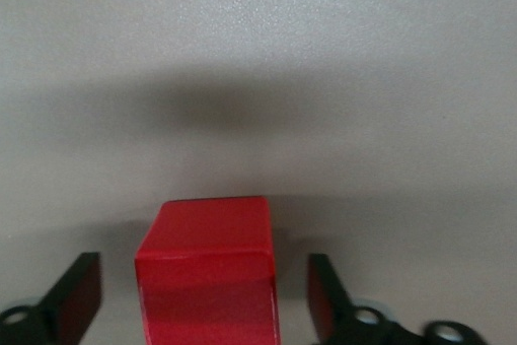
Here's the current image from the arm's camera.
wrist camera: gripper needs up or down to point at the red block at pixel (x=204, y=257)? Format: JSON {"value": "up"}
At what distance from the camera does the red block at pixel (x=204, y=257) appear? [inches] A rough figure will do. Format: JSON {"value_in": 5}
